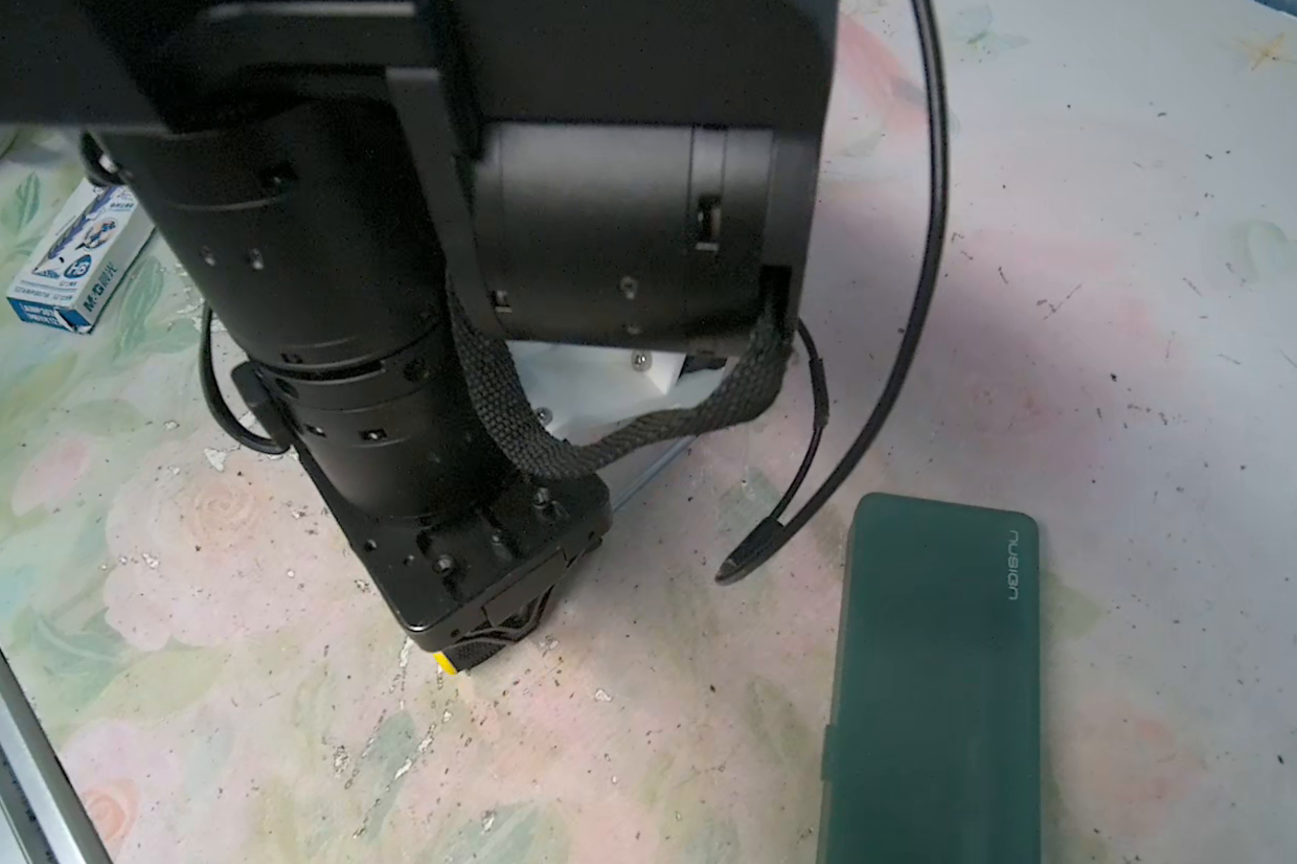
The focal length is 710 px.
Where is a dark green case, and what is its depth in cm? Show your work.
Position in the image: (930, 752)
Opposite edges: (822, 811), (1039, 829)
Size in the image = √((1039 − 822)² + (829 − 811)²) = 218 px
Physical size ≈ 6.9 cm
Depth = focal length × physical size ÷ size in the image = 710 × 6.9 ÷ 218 = 22.5 cm
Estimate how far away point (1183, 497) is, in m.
0.30
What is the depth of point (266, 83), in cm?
10.6
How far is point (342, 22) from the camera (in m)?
0.10
